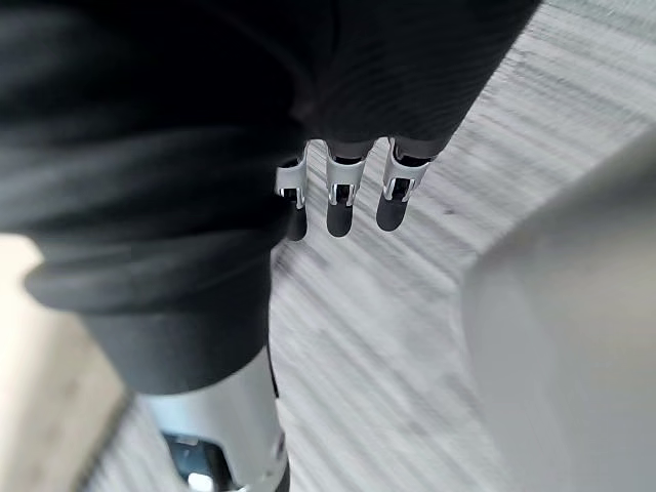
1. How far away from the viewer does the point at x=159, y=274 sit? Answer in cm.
Looks like 5.3 centimetres.
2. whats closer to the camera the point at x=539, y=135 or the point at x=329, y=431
The closer one is the point at x=539, y=135.
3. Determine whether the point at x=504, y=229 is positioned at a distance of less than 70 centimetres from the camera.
Yep
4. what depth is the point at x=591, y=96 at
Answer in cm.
I'd estimate 47.3 centimetres.
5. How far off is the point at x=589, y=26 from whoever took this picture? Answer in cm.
The camera is 47.4 centimetres from the point at x=589, y=26.
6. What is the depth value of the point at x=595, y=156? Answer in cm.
Around 47.1 centimetres.
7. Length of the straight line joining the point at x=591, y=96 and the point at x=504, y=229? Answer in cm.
23.3 centimetres or so.
